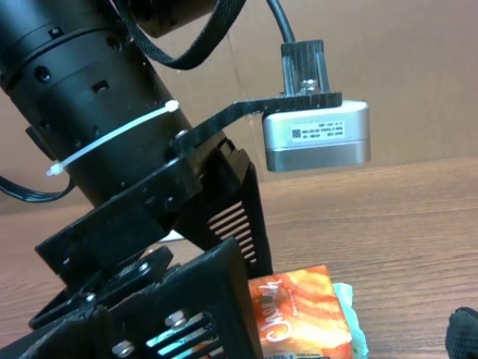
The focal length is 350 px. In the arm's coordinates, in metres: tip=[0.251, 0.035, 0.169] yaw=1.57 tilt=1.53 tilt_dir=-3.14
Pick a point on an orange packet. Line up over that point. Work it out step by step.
Orange packet: at (299, 314)
Going straight down, the gripper lands: below the picture
Error right in the picture ≈ -0.003 m
Error up in the picture ≈ 0.063 m
Picture right, in the arm's axes = (cos(yaw), sin(yaw)) = (cos(1.57), sin(1.57)) = (0.001, 1.000)
Picture up, in the arm's axes = (-sin(yaw), cos(yaw)) = (-1.000, 0.001)
Move = error right × picture right + error up × picture up = -0.003 × (0.001, 1.000) + 0.063 × (-1.000, 0.001) = (-0.063, -0.003) m
Goal = tip + move = (0.251, 0.035) + (-0.063, -0.003) = (0.188, 0.032) m
Distance to move = √((-0.063)² + (-0.003)²) = 0.063 m
Lined up to begin with (within 0.02 m)? 0.063 ≥ 0.02, so no
